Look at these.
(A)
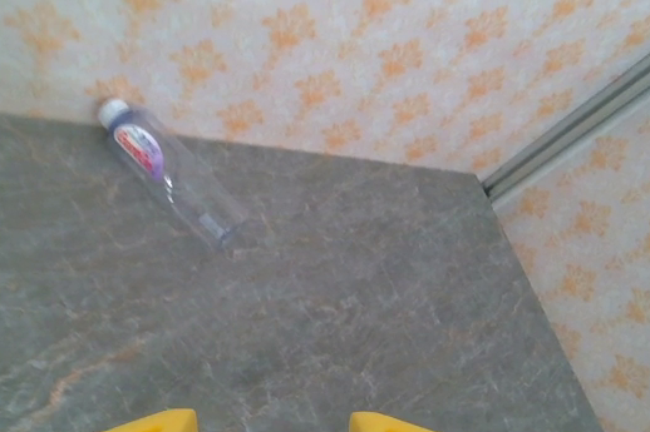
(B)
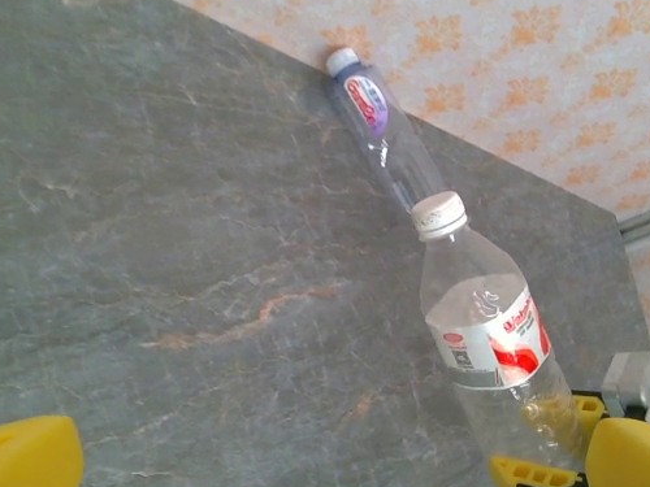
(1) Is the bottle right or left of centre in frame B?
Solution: Right
